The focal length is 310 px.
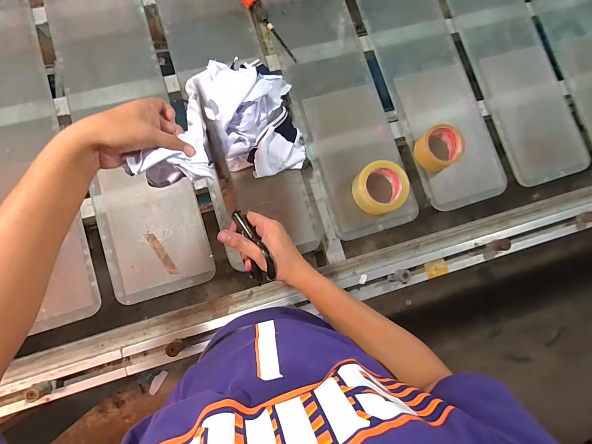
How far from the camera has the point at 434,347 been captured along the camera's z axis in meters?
1.37

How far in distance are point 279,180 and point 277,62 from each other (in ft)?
0.89

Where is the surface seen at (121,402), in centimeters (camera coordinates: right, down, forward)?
(-74.5, 76.9, 131.0)

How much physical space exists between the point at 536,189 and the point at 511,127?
0.86m

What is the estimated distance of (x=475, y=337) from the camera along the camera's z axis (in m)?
1.39

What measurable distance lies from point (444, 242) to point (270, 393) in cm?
51.6

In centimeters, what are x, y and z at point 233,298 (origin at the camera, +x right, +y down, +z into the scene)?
(-12.6, 15.5, 62.1)

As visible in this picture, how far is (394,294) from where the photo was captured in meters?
1.42

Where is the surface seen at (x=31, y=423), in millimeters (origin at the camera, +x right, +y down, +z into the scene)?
(-732, 559, 852)

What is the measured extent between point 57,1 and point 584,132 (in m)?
1.21

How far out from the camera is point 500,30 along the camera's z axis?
72.4cm

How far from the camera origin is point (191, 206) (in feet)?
2.08

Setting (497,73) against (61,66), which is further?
(497,73)

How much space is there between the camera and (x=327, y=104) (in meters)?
0.68

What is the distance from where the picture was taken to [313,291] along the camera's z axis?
0.43 meters

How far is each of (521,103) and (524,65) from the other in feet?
0.31

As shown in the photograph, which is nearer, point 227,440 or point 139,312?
point 227,440

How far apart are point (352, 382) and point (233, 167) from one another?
1.557ft

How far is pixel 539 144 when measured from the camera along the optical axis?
0.70m

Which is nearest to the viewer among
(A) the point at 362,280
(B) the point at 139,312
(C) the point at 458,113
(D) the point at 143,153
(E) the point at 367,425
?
(E) the point at 367,425

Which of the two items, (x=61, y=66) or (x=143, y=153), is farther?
(x=61, y=66)

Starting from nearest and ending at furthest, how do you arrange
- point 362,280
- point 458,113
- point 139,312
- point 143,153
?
point 143,153 < point 362,280 < point 458,113 < point 139,312

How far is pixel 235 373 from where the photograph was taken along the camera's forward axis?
0.32 m
